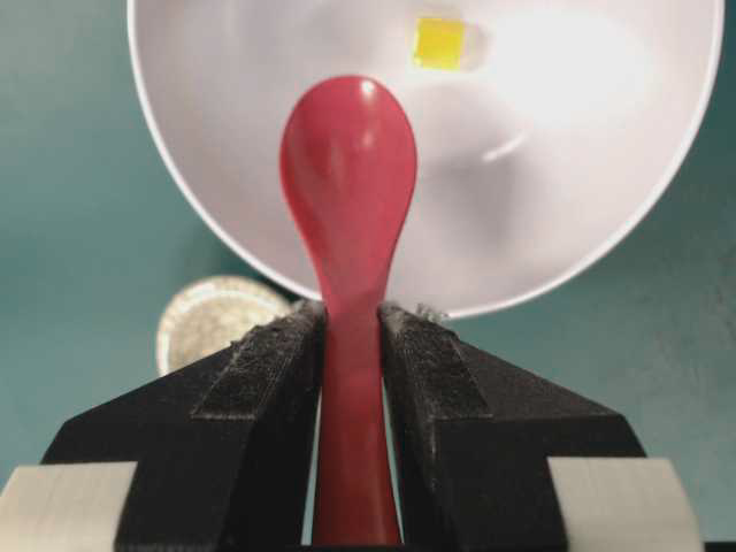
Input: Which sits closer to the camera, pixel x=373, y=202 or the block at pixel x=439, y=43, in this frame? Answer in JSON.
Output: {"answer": "pixel x=373, y=202"}
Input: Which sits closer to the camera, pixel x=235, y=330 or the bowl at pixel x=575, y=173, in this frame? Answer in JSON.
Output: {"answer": "bowl at pixel x=575, y=173"}
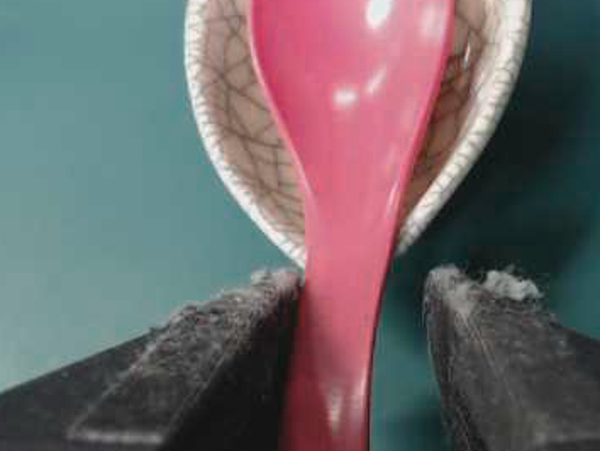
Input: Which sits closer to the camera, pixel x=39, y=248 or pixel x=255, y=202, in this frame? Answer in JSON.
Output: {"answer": "pixel x=255, y=202"}
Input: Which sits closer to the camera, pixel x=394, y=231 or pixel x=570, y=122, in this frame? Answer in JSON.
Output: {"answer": "pixel x=394, y=231"}
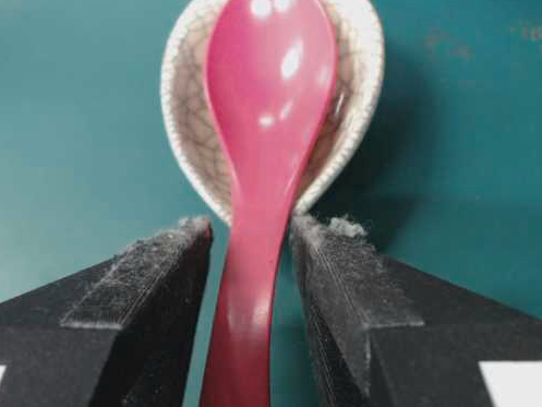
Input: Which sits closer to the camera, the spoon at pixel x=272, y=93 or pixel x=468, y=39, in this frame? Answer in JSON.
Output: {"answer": "spoon at pixel x=272, y=93"}
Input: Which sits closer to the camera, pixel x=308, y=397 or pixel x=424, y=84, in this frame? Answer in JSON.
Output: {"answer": "pixel x=308, y=397"}
